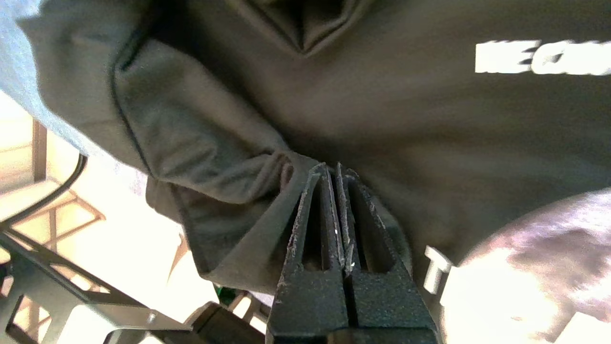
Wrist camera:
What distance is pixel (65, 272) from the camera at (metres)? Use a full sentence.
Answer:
The range from the camera to pixel (65, 272) is 0.350 metres.
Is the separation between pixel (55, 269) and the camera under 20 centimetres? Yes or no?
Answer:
no
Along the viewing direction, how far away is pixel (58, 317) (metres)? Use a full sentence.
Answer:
Looking through the camera, pixel (58, 317) is about 0.344 metres away.
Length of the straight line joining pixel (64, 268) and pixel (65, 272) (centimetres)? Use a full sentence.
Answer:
Pixel (64, 268) and pixel (65, 272) are 0.5 centimetres apart.
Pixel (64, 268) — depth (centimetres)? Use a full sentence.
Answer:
Pixel (64, 268) appears at a camera distance of 35.1 centimetres.
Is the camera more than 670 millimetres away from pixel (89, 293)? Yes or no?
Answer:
no
